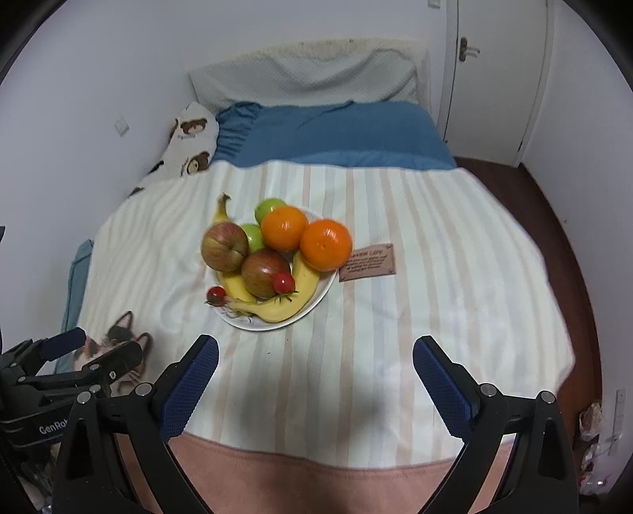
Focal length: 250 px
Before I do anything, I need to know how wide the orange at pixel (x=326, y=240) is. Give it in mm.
I'd put it at 60 mm.

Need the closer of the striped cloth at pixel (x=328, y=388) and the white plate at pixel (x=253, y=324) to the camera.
It looks like the striped cloth is nearer.

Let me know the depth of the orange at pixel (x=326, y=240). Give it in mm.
272 mm or so.

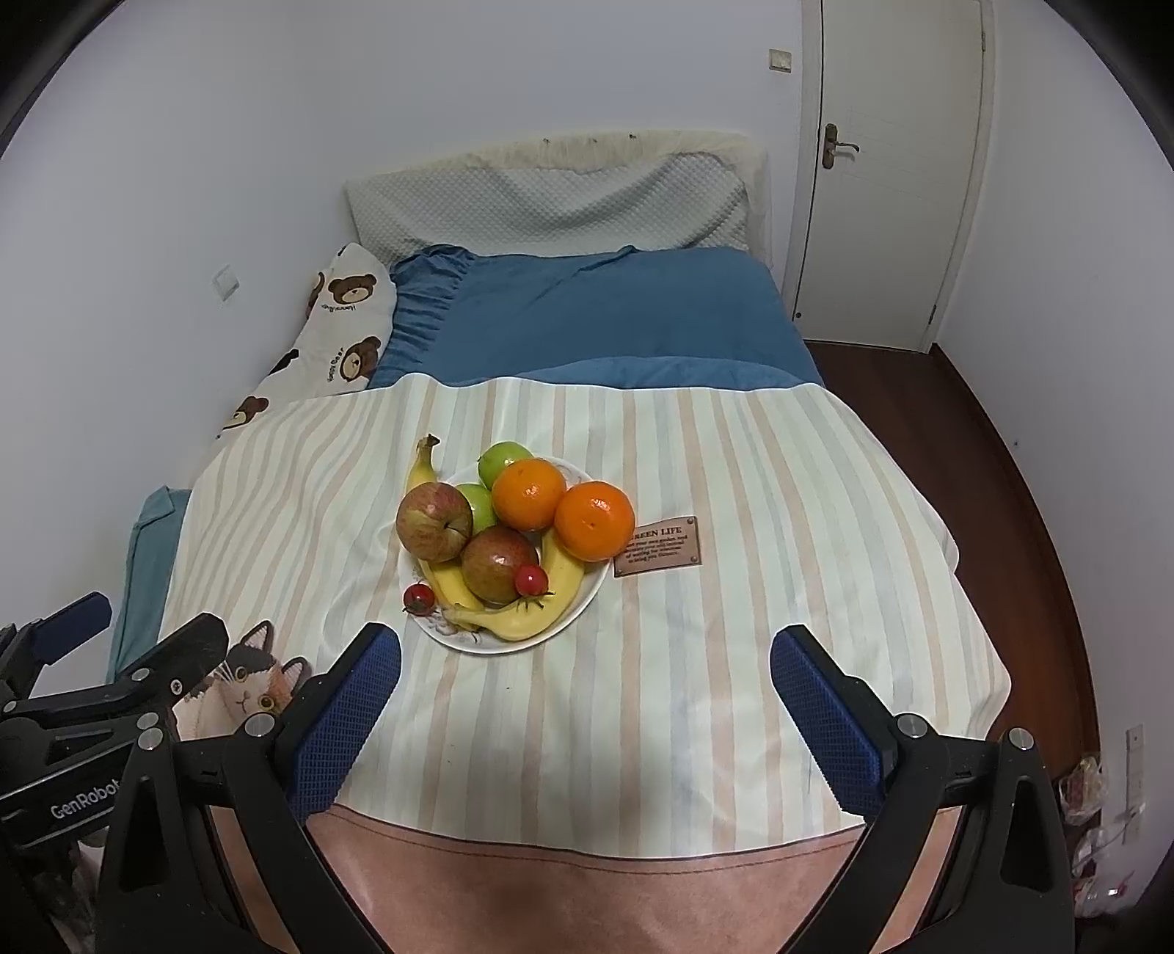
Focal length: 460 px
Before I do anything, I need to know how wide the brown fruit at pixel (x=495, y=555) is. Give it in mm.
I'd put it at 46 mm.

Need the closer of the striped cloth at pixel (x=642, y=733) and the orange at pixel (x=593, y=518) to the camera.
It looks like the striped cloth is nearer.

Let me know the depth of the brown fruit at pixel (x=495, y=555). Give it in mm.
348 mm or so.

